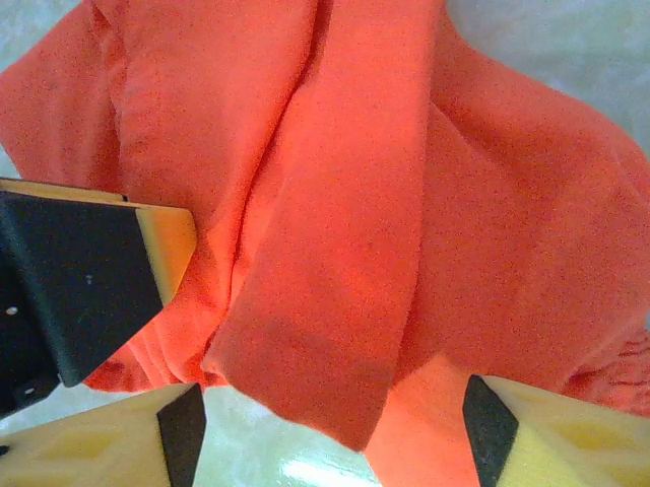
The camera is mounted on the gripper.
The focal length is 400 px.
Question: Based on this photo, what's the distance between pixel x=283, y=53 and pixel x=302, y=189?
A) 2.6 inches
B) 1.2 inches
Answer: A

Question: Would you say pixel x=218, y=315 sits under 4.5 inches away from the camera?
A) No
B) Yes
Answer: A

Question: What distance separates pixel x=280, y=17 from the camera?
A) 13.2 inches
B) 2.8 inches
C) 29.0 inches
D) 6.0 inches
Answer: D

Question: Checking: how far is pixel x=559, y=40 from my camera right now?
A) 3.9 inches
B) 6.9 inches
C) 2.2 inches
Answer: B

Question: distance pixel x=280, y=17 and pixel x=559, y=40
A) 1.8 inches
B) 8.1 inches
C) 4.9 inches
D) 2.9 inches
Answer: C

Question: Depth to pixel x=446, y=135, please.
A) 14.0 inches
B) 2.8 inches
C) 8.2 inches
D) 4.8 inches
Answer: D

